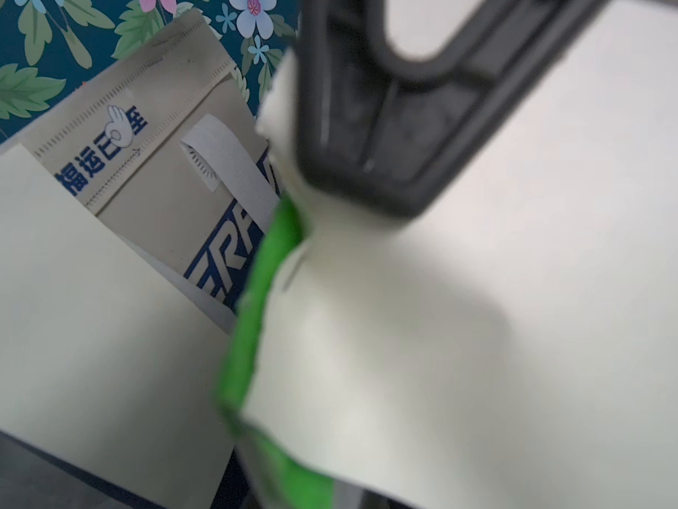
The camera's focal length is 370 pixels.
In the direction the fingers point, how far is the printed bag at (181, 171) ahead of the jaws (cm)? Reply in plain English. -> Measured along the approach axis, the fingertips are short of the printed bag at (181, 171) by 13.9 cm.
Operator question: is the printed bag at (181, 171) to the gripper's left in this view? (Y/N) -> Y
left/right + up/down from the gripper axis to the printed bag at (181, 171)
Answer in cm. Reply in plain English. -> In the gripper's own frame, pointing the fingers straight at the printed bag at (181, 171) calls for a shift of 9.2 cm left and 3.0 cm up.
